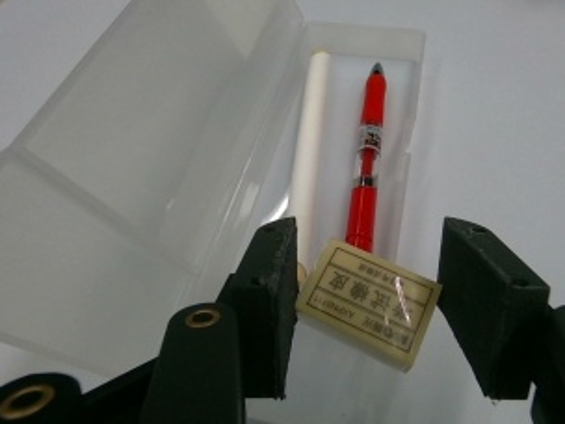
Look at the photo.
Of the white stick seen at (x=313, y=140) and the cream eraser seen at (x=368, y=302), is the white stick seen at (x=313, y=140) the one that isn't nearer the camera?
Yes
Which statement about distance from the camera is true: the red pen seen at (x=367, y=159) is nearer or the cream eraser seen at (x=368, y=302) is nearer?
The cream eraser is nearer
